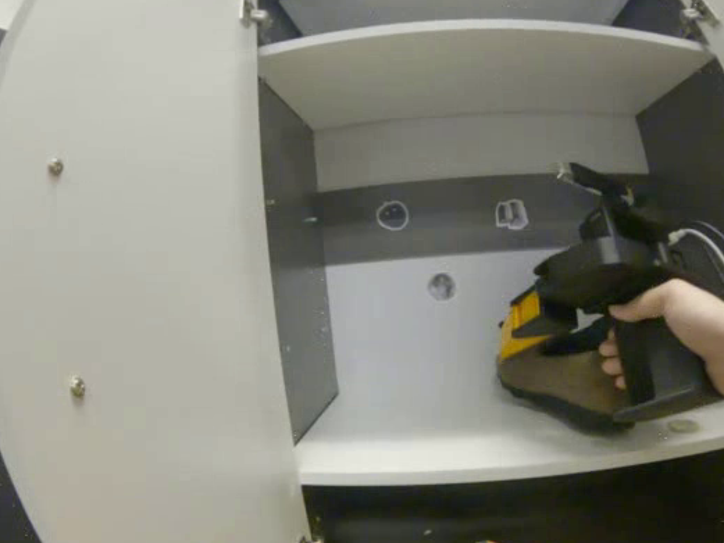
1. How far back from the lens is the tilted shoe at [562, 385]?
Approximately 396 mm
2. checking depth order, the spot at pixel [453, 203] or the spot at pixel [470, 435] nearer the camera?
The spot at pixel [470, 435]
3. Which of the spot at pixel [277, 189] and the spot at pixel [120, 227] is at the front, depth-wise?
The spot at pixel [120, 227]
4. Need depth of the spot at pixel [341, 363] from the camera.
Approximately 622 mm
5. What's the range from the camera to the spot at pixel [403, 286]?
Approximately 605 mm
6. camera to the spot at pixel [409, 504] distance pls
Approximately 542 mm
